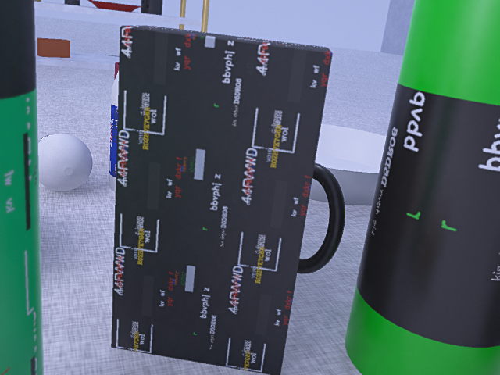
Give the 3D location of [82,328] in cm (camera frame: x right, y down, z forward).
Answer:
(-9.6, 8.0, 28.2)

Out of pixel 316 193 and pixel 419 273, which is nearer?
pixel 419 273

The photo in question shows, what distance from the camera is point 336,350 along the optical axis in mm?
290

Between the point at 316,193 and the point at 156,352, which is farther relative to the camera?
the point at 316,193

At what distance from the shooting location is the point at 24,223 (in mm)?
146

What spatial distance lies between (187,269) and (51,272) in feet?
0.447

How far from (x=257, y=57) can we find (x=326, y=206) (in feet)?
1.077

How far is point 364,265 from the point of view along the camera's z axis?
0.892ft

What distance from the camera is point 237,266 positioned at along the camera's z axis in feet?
0.802

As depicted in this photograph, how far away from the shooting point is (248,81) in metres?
0.216

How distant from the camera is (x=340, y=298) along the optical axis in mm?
346

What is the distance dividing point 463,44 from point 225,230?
13.3 centimetres

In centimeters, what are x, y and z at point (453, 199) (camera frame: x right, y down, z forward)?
(9.1, 0.5, 22.0)

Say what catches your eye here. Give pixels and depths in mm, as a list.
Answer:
- bulb [63,162]: 448 mm

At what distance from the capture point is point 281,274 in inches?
9.57

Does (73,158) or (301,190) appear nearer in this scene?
(301,190)

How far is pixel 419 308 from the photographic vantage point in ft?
0.787

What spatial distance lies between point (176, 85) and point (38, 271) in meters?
0.100
